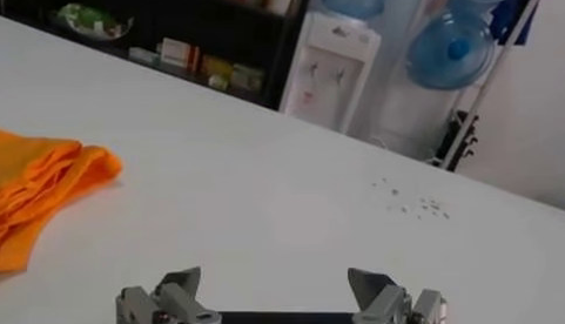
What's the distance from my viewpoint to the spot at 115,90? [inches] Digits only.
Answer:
22.4
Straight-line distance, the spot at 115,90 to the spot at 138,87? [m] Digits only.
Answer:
0.045
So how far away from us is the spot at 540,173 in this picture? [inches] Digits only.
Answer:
75.5
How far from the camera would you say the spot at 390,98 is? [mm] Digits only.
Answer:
1887
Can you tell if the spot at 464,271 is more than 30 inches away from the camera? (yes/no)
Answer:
No
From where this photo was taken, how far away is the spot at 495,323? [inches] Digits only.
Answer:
13.7
